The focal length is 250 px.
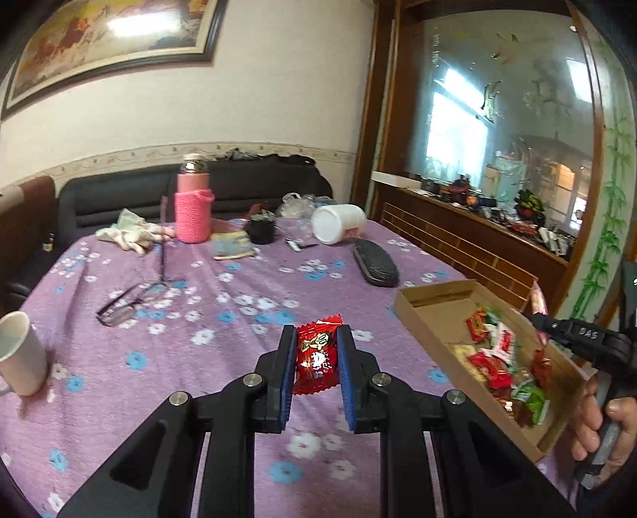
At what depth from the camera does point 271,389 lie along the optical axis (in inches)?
3.00

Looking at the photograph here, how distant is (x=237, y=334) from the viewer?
267mm

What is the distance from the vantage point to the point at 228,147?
140.9 centimetres

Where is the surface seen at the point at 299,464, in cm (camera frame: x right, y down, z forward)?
(-1.3, 15.3, 14.6)

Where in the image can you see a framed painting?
(112, 44)

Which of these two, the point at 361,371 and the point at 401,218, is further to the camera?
the point at 401,218

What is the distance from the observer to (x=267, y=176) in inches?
56.39

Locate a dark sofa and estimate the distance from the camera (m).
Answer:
(120, 195), 1.017 m

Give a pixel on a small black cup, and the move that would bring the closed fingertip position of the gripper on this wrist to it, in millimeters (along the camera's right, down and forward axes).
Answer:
(261, 229), offset (-117, -117, 375)

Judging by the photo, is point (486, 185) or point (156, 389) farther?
point (486, 185)

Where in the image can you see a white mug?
[18, 355]

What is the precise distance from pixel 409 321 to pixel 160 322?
0.327 metres

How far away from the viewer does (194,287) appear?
0.338 metres

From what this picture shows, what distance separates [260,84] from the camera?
1285mm

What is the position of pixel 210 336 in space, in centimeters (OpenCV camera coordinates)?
(-12.2, 7.8, 25.6)

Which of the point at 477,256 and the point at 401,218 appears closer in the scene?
the point at 477,256

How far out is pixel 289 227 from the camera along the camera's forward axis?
21.75 inches

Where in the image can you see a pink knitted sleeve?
(193, 207)

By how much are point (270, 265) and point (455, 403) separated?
39.6cm

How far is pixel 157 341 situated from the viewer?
230mm

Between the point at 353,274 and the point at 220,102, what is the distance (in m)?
1.513

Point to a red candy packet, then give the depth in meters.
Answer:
(317,359), 0.111 meters

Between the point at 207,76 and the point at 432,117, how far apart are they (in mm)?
1482
